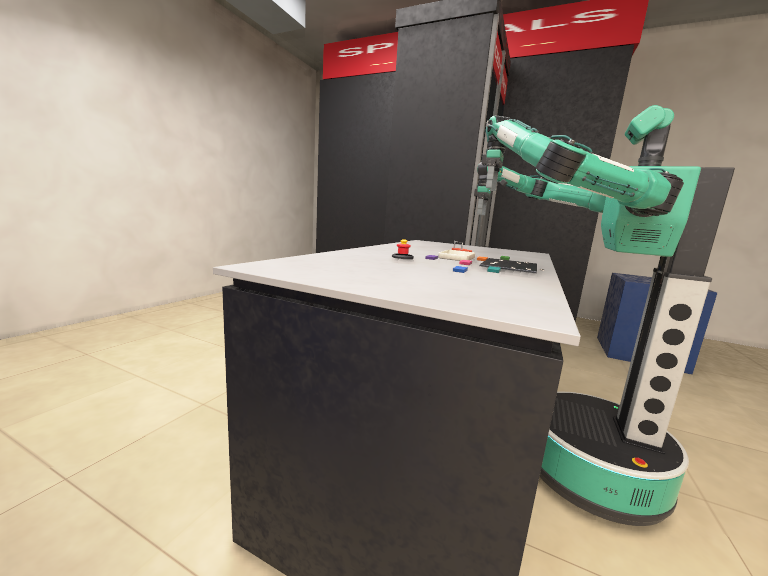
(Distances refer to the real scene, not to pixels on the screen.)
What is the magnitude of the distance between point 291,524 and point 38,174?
3209 mm

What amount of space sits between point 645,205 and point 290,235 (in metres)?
4.770

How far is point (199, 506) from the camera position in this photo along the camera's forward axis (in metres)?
1.231

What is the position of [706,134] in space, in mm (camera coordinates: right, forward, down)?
(3343, 3395, -1591)

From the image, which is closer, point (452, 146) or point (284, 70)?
point (452, 146)

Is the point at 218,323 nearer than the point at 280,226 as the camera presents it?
Yes

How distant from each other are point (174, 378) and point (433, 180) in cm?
229.9

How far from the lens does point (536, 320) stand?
2.020 feet

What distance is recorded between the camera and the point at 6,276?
2.421 meters

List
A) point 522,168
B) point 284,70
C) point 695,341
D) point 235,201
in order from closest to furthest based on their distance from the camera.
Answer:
point 695,341 → point 522,168 → point 235,201 → point 284,70

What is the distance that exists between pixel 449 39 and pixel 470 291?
2.395 metres

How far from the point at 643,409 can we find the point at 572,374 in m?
1.332

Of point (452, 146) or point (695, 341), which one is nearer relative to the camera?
point (452, 146)

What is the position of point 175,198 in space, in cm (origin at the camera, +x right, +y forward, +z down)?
(-219.6, 344.9, -94.3)

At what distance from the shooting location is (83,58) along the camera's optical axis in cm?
261.9

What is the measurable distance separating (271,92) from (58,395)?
4.114 metres

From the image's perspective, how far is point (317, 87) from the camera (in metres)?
5.145

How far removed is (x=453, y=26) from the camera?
2.345 metres

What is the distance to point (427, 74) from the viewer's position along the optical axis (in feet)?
8.121

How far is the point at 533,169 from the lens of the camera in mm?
3231

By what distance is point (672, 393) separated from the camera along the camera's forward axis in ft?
4.124

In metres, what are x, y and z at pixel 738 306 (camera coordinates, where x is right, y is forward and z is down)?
(3.815, 3.524, 0.199)

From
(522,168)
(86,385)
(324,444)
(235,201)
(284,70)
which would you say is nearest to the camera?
(324,444)
